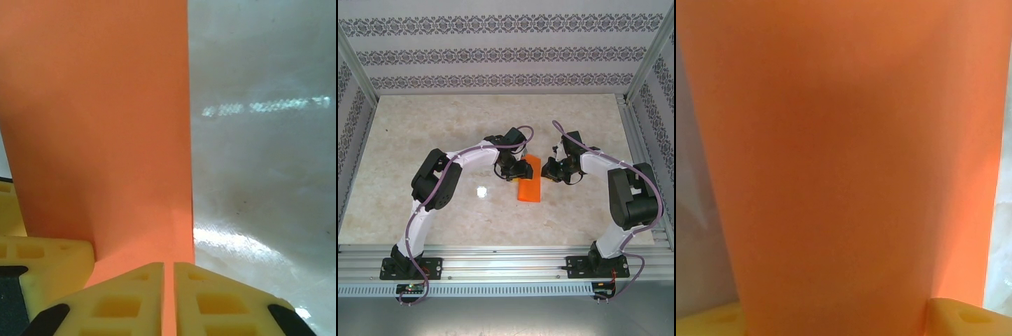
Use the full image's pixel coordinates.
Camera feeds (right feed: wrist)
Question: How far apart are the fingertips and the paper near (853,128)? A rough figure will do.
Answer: 2 inches

